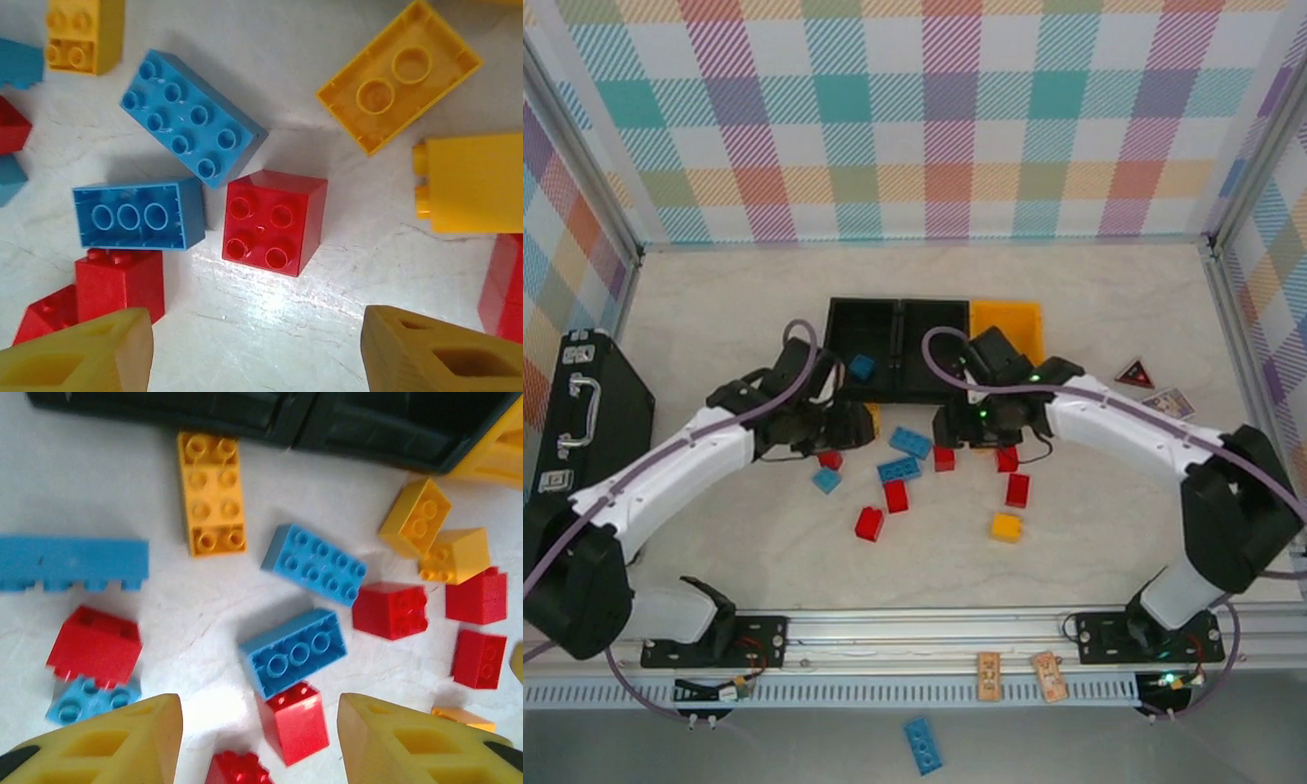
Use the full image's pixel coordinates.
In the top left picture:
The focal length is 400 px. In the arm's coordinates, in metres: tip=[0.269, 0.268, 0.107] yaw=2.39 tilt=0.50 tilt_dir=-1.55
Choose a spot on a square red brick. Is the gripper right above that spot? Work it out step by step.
Square red brick: pixel (274, 222)
Spot straight below the gripper: (313, 253)
Gap right in the picture ≈ -0.012 m
Gap up in the picture ≈ 0.015 m
Picture right, in the arm's axes = (cos(yaw), sin(yaw)) = (cos(2.39), sin(2.39)) = (-0.731, 0.683)
Picture up, in the arm's axes = (-sin(yaw), cos(yaw)) = (-0.683, -0.731)
Move = gap right × picture right + gap up × picture up = -0.012 × (-0.731, 0.683) + 0.015 × (-0.683, -0.731) = (-0.001, -0.019) m
Target = tip + move = (0.269, 0.268) + (-0.001, -0.019) = (0.268, 0.249) m
Length of the move = √((-0.001)² + (-0.019)²) = 0.019 m
Lined up (within 0.02 m)? 0.019 < 0.02, so yes
